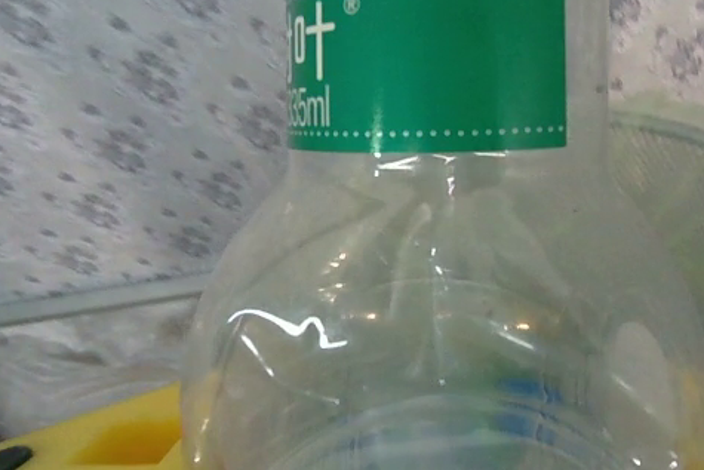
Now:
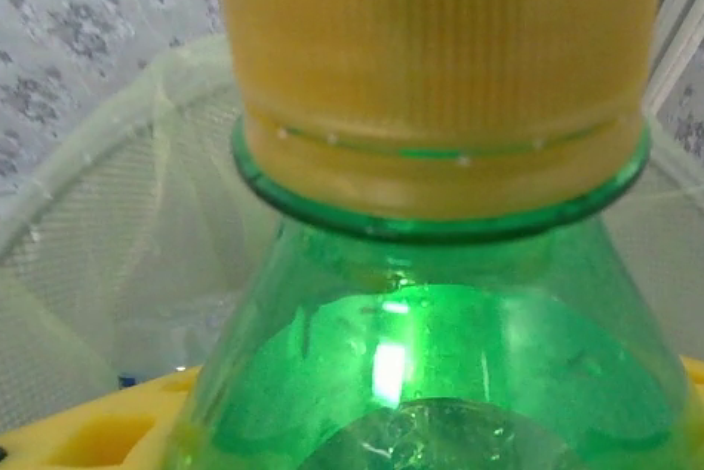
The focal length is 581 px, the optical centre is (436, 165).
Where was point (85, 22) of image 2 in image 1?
[263, 121]
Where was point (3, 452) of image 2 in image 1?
on the gripper
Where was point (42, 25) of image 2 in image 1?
[230, 127]
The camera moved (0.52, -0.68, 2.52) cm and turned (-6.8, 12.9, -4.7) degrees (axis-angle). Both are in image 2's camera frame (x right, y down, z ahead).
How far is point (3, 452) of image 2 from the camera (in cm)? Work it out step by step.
In image 1: it moves with the camera, so can't triangulate
Depth by eye ≈ 6.3 cm
